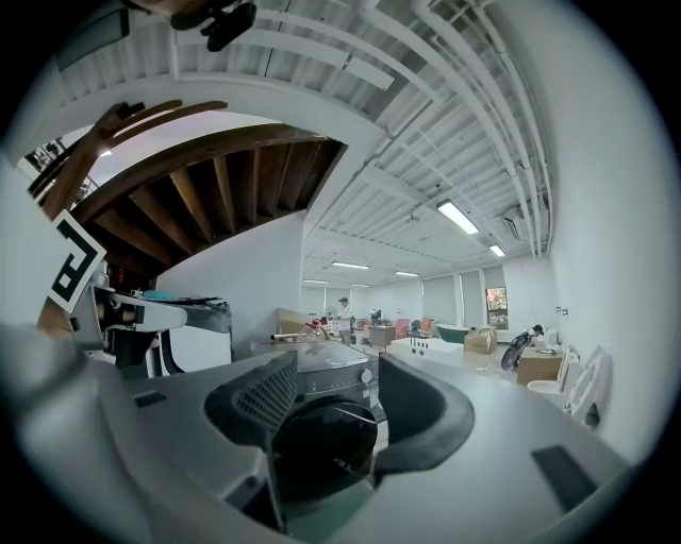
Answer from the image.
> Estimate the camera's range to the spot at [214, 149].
~605 mm
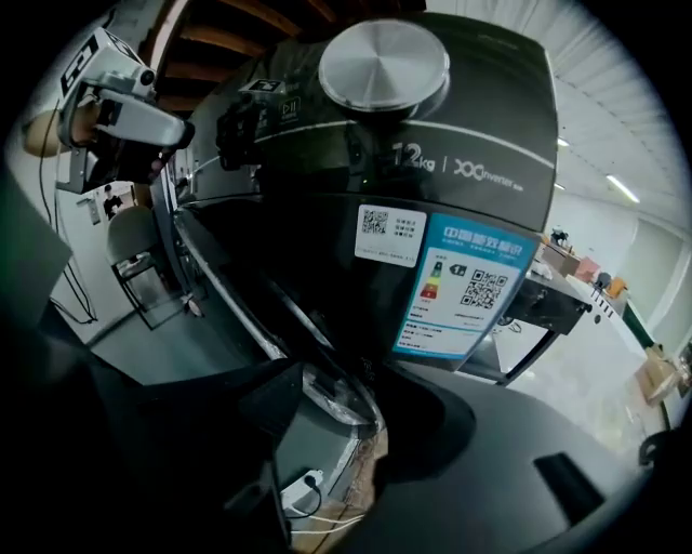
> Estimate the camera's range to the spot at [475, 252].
~75 mm
